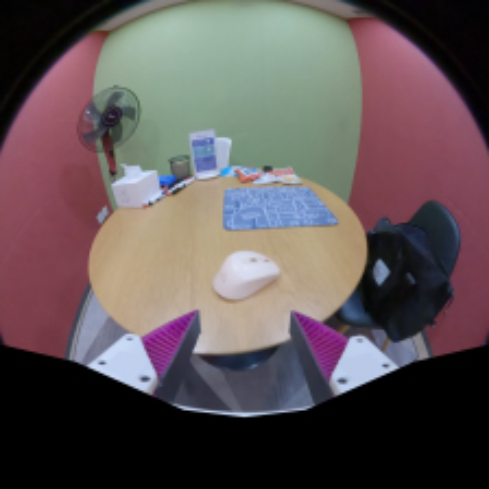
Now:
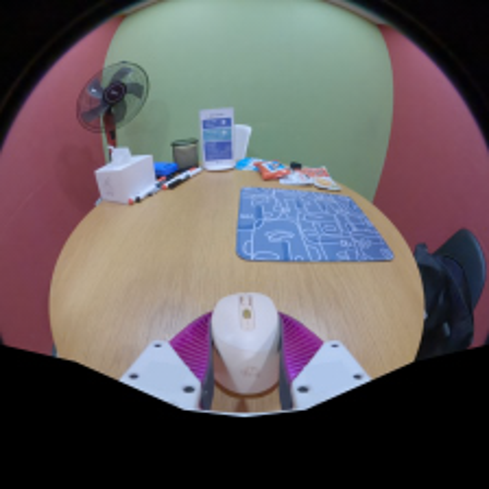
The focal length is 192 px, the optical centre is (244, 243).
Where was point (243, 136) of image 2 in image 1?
[224, 148]
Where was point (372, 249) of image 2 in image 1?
[319, 219]
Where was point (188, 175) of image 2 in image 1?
[185, 184]
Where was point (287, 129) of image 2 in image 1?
[263, 137]
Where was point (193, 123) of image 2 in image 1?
[181, 140]
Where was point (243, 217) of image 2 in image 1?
[226, 207]
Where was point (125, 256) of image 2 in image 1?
[150, 237]
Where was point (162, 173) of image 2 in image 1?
[165, 183]
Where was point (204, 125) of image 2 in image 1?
[193, 144]
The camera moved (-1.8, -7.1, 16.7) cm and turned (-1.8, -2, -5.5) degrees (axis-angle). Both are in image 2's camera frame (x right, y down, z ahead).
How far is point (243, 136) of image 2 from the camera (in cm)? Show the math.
In image 1: (224, 148)
Lens distortion: too large to triangulate
Estimated depth ≈ 88.5 cm
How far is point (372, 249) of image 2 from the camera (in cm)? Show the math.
In image 1: (319, 219)
Lens distortion: too large to triangulate
Estimated depth ≈ 29.7 cm
